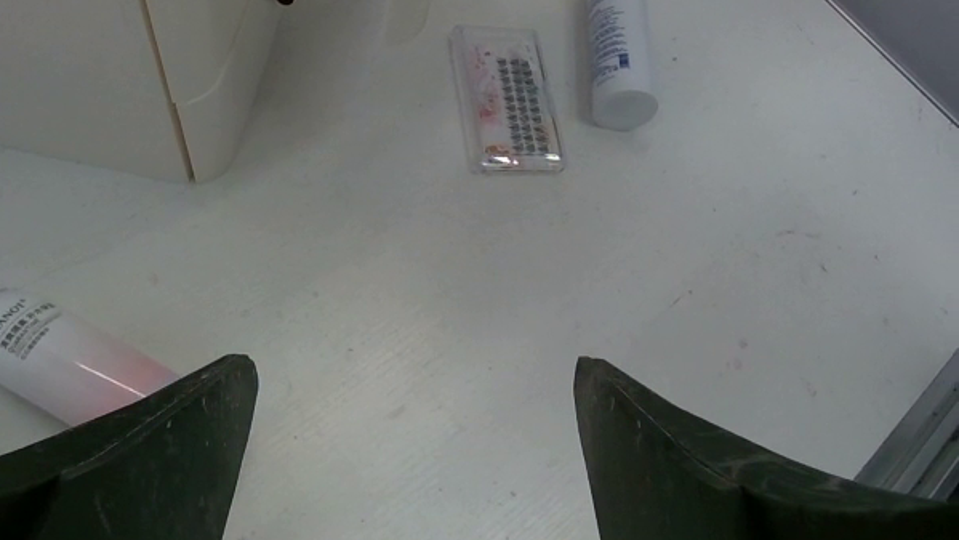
Q1. Is the white bottle seen at (x=47, y=354) less than 32 cm from where the fingers end?
A. No
B. Yes
A1. B

